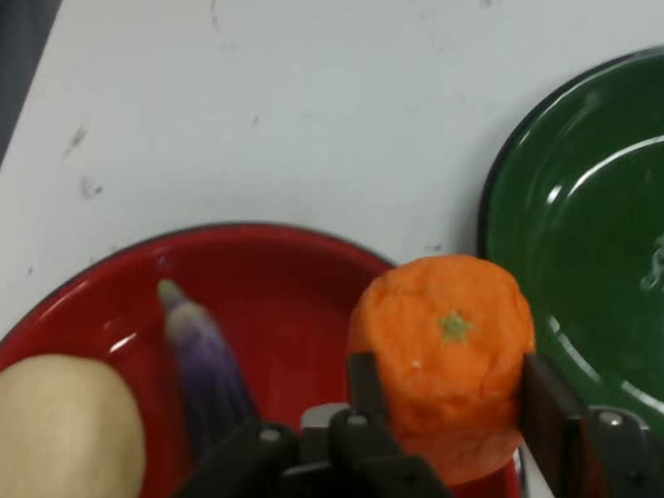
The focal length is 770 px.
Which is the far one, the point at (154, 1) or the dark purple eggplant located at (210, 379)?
The point at (154, 1)
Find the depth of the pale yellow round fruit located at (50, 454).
28.9 cm
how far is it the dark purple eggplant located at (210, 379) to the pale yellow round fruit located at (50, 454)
6.8 cm
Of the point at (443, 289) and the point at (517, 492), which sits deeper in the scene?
The point at (517, 492)
